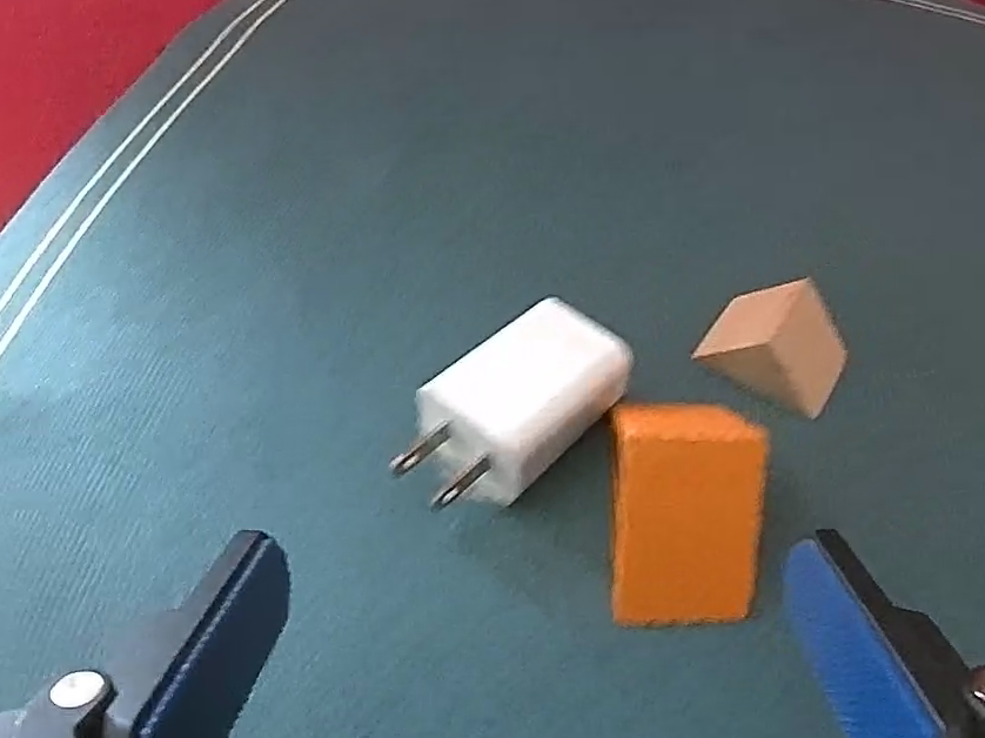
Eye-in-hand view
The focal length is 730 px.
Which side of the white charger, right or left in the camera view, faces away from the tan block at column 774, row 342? left
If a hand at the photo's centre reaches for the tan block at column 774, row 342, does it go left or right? right
